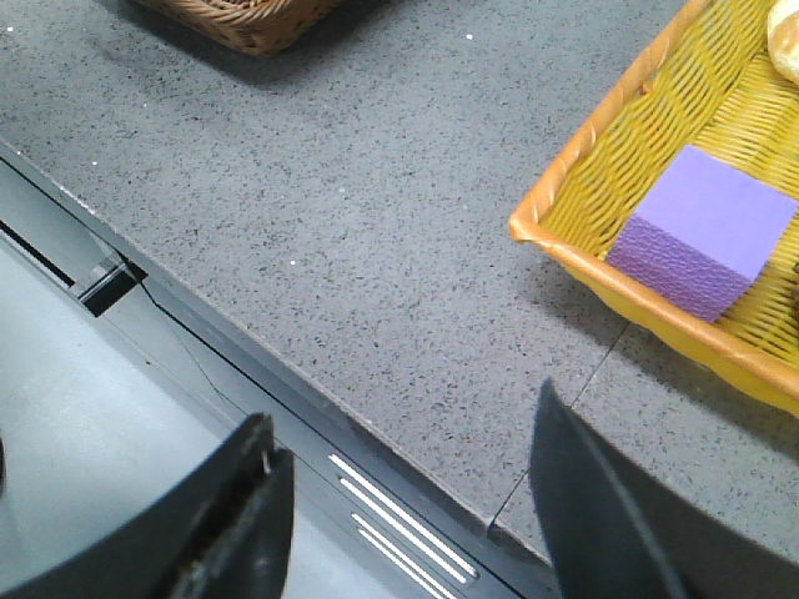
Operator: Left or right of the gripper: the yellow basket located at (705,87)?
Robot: right
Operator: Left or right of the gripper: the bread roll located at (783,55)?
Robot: right
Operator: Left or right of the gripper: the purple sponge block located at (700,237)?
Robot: right
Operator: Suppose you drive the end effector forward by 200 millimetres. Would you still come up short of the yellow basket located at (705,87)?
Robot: yes
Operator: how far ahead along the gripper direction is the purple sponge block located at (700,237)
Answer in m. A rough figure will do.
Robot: 0.17 metres
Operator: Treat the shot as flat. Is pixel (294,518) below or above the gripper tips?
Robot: below
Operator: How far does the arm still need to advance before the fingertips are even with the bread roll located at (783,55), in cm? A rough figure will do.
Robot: 34 centimetres
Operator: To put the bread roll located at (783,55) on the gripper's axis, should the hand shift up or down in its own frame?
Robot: up
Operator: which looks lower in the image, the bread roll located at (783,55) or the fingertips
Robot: the fingertips
